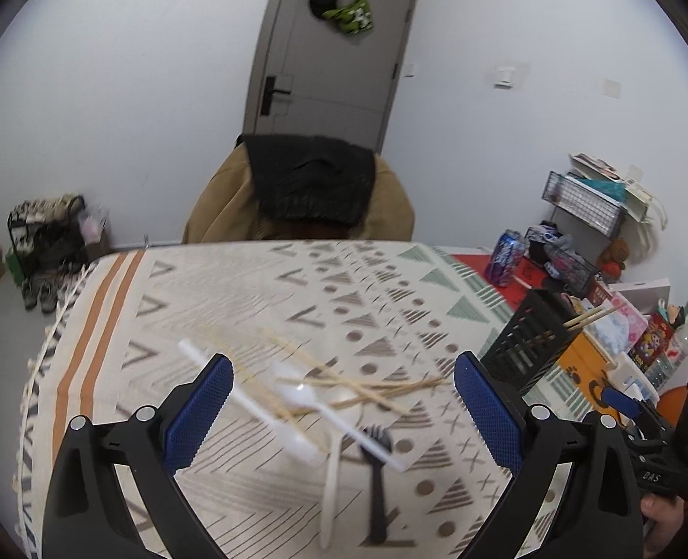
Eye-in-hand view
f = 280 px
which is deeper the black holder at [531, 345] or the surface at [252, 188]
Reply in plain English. The surface at [252, 188] is further.
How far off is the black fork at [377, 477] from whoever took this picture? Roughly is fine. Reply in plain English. Somewhere near 19 centimeters.
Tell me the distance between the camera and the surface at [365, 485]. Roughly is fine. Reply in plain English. Roughly 18 centimeters.
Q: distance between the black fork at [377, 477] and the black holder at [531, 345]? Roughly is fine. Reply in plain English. 21 centimeters
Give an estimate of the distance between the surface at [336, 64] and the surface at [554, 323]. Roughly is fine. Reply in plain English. Looks like 167 centimeters.
